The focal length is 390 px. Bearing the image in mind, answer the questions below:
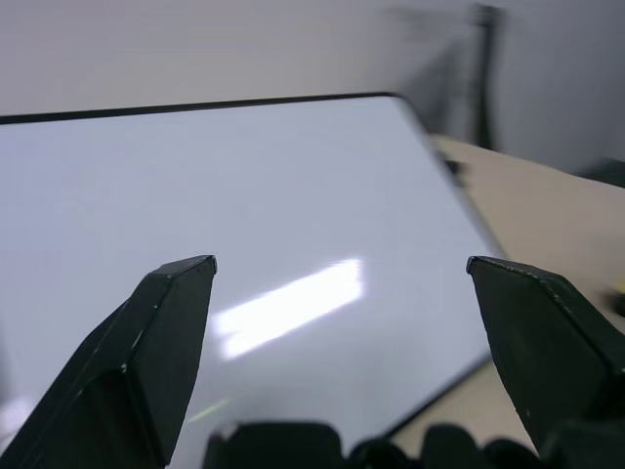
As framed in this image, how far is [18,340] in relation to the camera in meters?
0.144

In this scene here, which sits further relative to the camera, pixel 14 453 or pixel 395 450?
pixel 395 450

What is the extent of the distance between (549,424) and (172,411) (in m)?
0.071

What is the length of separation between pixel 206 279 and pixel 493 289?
2.79 inches

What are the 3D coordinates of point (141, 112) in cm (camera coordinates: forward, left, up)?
(21.4, 9.6, 7.0)

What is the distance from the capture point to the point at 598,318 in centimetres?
6.7

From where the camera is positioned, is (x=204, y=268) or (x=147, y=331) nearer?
(x=147, y=331)

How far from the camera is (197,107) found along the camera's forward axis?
9.20 inches

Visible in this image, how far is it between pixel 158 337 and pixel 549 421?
0.243ft

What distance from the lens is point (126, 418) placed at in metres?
0.063

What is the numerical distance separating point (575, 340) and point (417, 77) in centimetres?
94.0

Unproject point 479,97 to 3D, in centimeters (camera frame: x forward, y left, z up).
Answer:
(87.2, -38.3, 32.3)

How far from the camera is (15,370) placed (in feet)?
0.457

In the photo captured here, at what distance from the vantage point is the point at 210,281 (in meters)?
0.101

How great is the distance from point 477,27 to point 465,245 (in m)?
0.785

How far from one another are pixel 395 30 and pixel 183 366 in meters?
0.913

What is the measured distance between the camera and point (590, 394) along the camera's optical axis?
6.3 centimetres

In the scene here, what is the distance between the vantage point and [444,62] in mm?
886

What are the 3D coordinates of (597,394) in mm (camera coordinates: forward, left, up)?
(61, -46, -26)

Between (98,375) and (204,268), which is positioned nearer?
(98,375)

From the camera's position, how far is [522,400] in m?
0.080
